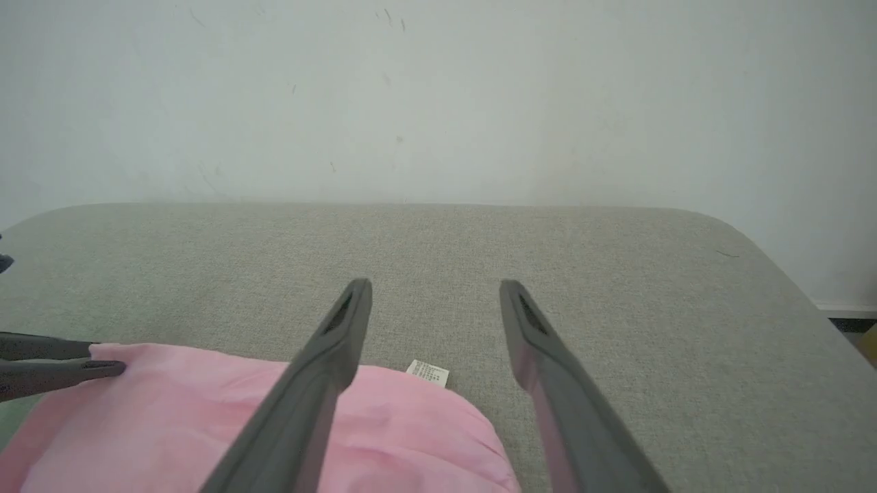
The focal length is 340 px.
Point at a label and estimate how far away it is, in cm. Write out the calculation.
Position in the image: (427, 373)
Edge pixels: (410, 364), (448, 379)
Span in pixels = √((448 − 410)² + (379 − 364)²) = 41 px
Actual span ≈ 2.8 cm
Depth = focal length × actual span ÷ span in pixels = 340 × 2.8 ÷ 41 = 23.2 cm
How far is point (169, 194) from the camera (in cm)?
67.7
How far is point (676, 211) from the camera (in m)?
0.443
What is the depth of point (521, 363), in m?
0.086
